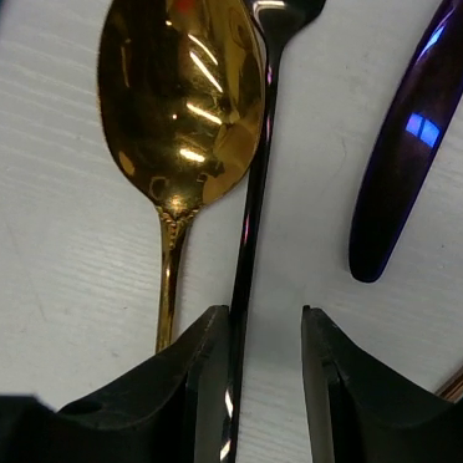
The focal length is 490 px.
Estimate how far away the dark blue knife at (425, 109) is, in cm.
12.9
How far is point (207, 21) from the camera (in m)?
0.122
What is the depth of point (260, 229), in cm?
14.6
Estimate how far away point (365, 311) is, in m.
0.153
